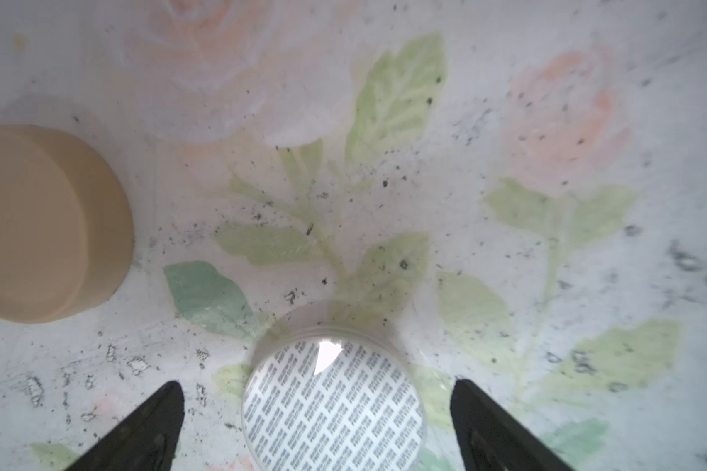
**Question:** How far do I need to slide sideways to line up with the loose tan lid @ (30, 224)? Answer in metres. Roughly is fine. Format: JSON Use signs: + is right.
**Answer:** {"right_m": -0.13}

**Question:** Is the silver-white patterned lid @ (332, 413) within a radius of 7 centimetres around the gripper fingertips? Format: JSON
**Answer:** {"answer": true}

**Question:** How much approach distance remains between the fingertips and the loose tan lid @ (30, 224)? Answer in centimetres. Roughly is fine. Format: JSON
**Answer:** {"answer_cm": 5}

